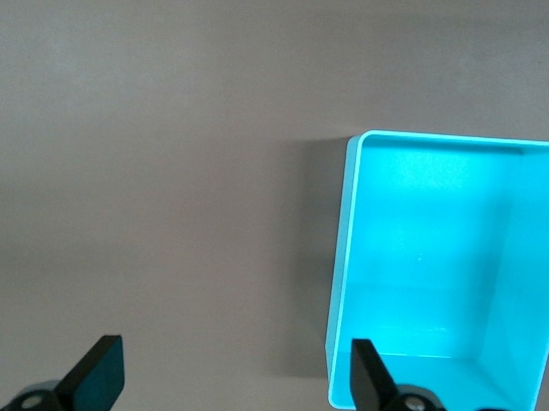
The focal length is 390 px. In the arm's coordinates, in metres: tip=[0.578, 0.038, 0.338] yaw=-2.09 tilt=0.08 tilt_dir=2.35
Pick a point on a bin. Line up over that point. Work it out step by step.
Bin: pixel (344, 263)
Going straight down, the gripper lands at: (260, 200)
Error right in the image: about 0.092 m
Error up in the image: about -0.052 m
Image right, in the arm's axes = (cos(yaw), sin(yaw)) = (cos(-2.09), sin(-2.09)) = (-0.496, -0.868)
Image up, in the arm's axes = (-sin(yaw), cos(yaw)) = (0.868, -0.496)
Move = error right * image right + error up * image up = 0.092 * (-0.496, -0.868) + (-0.052) * (0.868, -0.496) = (-0.091, -0.054) m
Target = tip + move = (0.578, 0.038) + (-0.091, -0.054) = (0.487, -0.016) m
Length of the move = sqrt((-0.091)^2 + (-0.054)^2) = 0.106 m
Lined up before moving (within 0.02 m)? 0.106 >= 0.02, so no
